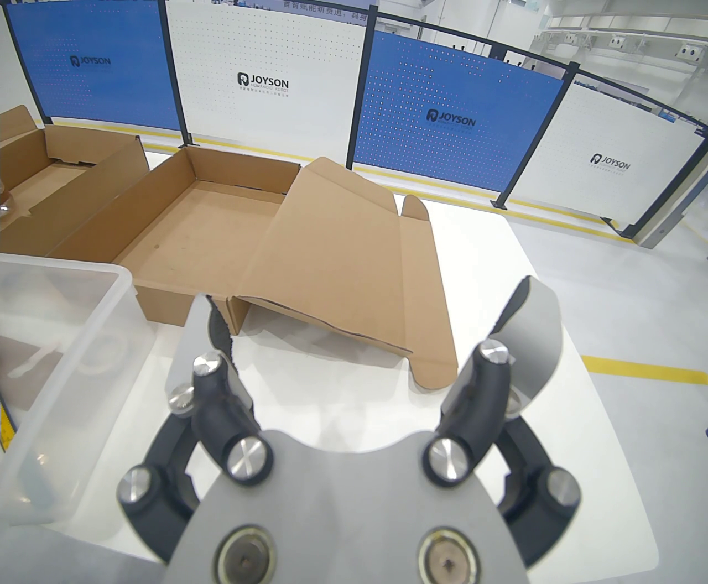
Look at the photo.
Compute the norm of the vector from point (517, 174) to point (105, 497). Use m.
~2.88 m
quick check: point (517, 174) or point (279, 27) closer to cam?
Point (279, 27)
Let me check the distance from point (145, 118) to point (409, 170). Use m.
~2.39 m
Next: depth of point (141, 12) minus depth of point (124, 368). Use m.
~1.41 m
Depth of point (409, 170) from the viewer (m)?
~2.39 m
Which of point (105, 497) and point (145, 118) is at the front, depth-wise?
Point (105, 497)
